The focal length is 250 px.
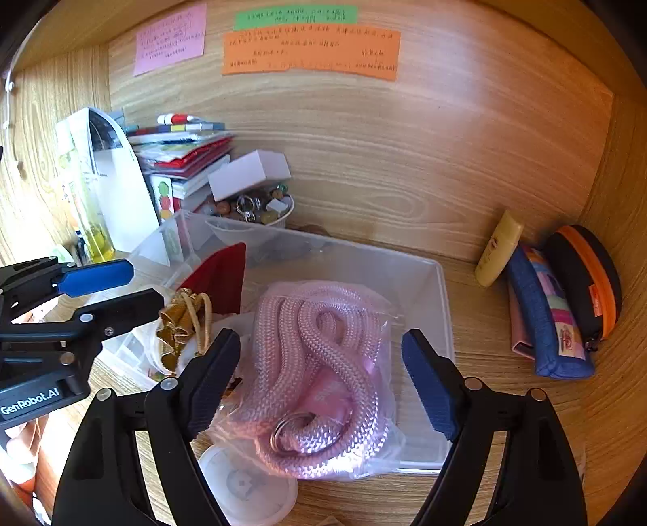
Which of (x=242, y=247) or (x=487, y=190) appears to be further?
(x=487, y=190)

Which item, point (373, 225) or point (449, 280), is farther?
point (373, 225)

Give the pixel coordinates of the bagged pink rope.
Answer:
[319, 372]

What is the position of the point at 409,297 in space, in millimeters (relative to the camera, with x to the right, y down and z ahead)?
(84, 26, 225)

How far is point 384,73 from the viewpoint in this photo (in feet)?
0.652

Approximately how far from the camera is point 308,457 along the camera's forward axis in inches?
2.86

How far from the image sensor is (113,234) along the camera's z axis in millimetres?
268

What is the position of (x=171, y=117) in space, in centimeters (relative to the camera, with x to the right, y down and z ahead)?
(-20.6, -21.1, 25.5)

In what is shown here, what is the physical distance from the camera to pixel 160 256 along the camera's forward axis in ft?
0.672

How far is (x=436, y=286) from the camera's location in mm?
180

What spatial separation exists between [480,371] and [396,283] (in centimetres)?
12.8

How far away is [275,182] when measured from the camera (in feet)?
0.893

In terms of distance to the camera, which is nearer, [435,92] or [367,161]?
[435,92]

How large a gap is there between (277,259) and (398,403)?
172 millimetres

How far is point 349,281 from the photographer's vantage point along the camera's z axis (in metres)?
0.231

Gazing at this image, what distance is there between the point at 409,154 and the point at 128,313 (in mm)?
297

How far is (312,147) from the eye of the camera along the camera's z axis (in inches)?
10.86

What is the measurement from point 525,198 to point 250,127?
1.211 ft
